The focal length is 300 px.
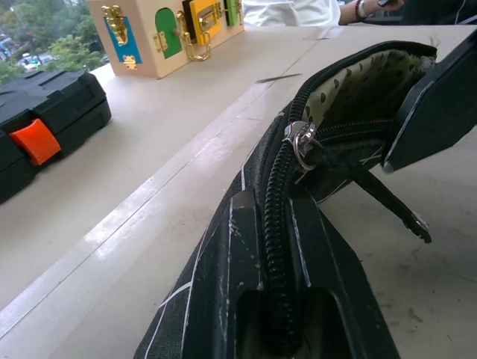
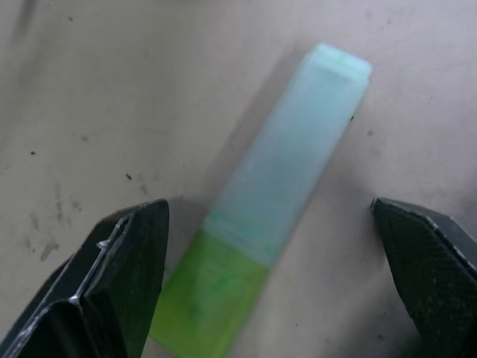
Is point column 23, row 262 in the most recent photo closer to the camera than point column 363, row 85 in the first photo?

Yes.

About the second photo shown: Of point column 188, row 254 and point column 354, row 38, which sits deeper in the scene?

Point column 354, row 38.

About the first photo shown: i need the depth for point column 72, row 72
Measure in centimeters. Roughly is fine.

31 cm.

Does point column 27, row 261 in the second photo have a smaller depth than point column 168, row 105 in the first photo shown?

Yes.

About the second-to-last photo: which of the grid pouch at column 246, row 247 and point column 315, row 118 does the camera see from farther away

Point column 315, row 118.

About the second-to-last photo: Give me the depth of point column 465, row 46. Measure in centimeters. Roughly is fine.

10 cm.

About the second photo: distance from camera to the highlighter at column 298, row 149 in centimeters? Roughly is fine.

10 cm.

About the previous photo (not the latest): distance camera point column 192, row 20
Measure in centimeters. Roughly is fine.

43 cm.

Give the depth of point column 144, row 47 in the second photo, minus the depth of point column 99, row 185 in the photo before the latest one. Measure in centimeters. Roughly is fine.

-13 cm.

